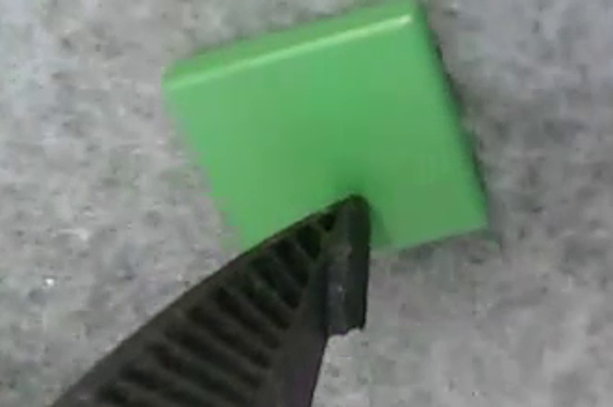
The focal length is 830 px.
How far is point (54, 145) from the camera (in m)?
0.12
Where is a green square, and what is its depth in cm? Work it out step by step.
Pixel: (325, 123)
Opposite edges: (207, 179), (456, 106)
Span in pixels = sqrt((456 - 207)^2 + (179 - 106)^2) = 259 px
True span ≈ 3.8 cm
Depth = focal length * true span / span in pixels = 830 * 3.8 / 259 = 12.2 cm
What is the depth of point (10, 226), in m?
0.13
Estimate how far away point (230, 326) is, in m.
0.10
